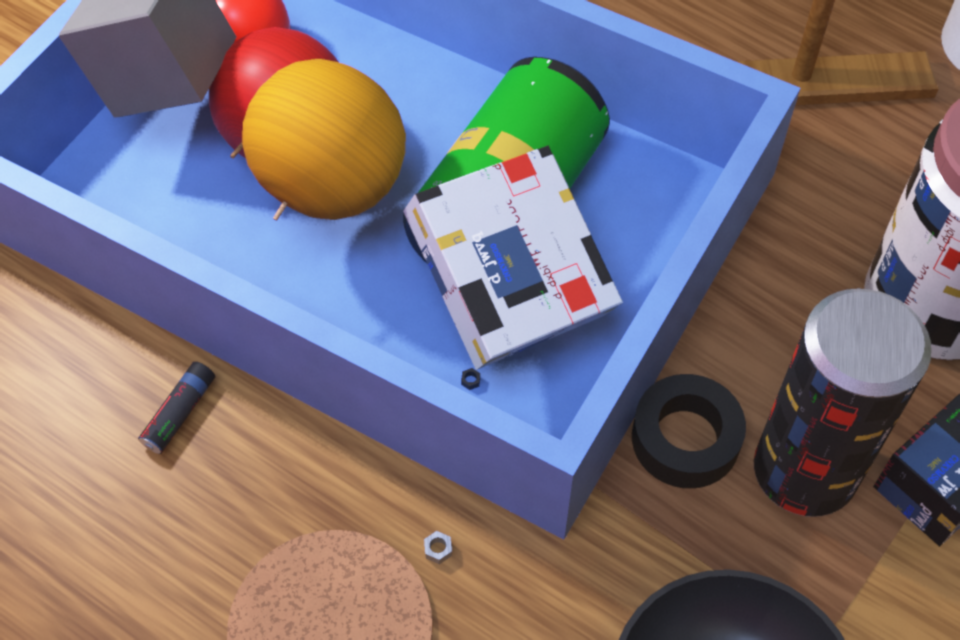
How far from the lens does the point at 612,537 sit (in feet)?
2.159

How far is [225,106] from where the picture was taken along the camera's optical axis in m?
0.721

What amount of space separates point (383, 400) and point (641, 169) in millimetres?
231

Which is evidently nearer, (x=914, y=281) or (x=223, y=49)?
(x=914, y=281)

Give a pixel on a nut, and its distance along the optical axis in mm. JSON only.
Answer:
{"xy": [440, 539], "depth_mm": 653}

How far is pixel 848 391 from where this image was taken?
0.553 m

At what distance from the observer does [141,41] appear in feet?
2.238

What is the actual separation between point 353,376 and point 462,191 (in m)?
0.104

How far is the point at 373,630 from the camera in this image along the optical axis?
630mm

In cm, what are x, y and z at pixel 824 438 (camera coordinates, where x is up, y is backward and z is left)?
(-5.2, -59.1, -15.2)

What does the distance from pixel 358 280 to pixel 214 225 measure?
91 mm

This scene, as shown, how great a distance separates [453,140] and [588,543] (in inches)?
10.22

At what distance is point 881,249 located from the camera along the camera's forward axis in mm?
696

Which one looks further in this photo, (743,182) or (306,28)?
(306,28)

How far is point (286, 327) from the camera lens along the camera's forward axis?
0.633 metres

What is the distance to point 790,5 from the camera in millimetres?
844

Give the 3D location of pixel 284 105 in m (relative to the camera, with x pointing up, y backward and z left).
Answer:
(0.104, -0.645, 0.094)

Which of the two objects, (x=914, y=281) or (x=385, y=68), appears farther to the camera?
(x=385, y=68)
